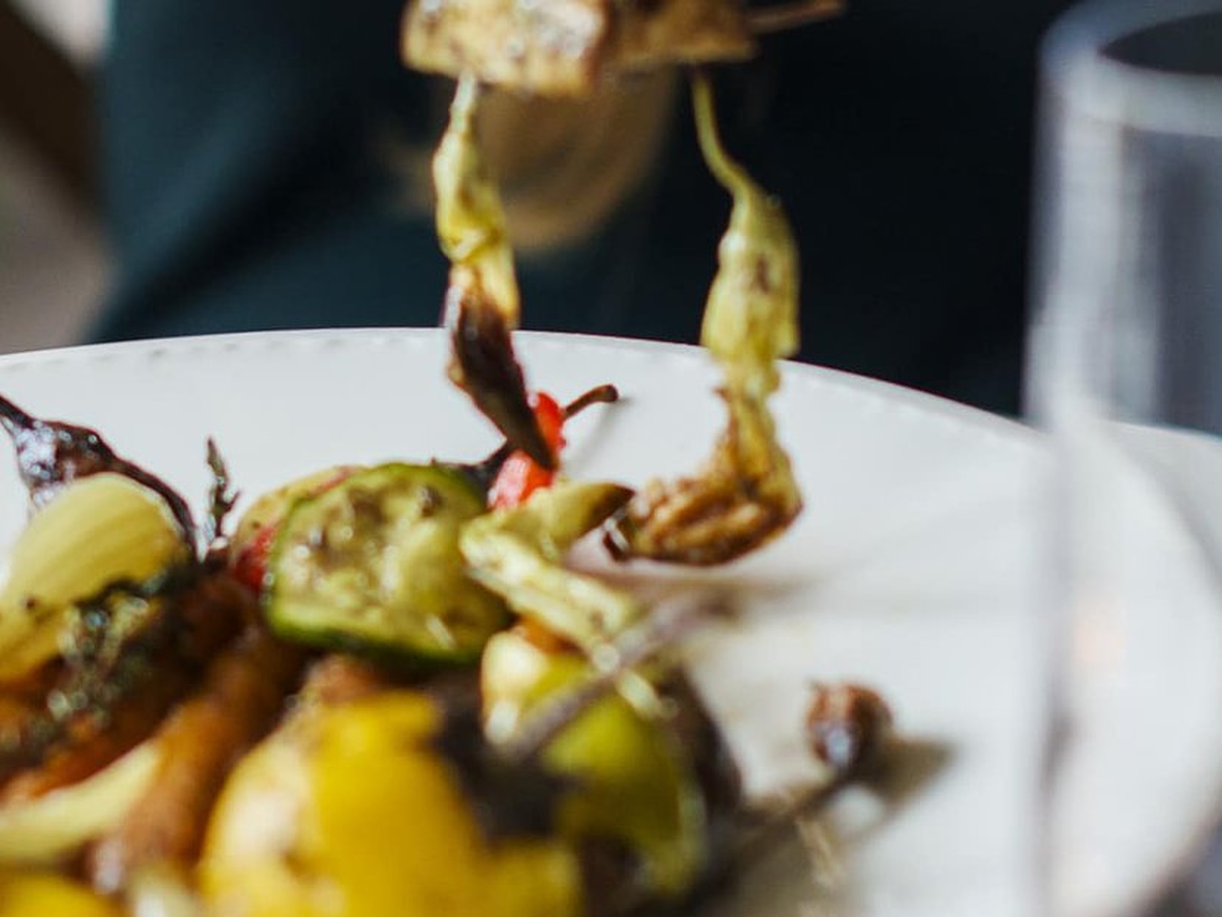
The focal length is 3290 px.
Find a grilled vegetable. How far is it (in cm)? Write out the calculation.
Pixel: (749, 384)
Opposite edges: (706, 81), (711, 562)
Size in the image = sqrt((711 - 706)^2 + (562 - 81)^2) = 481 px
Real size: about 7.2 cm
Depth = focal length * real size / size in the image = 3290 * 7.2 / 481 = 49.2 cm
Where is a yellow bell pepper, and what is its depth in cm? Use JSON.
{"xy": [376, 863], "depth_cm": 38.9}
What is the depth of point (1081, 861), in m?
0.34
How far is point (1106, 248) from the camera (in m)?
0.33
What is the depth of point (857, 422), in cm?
53.2
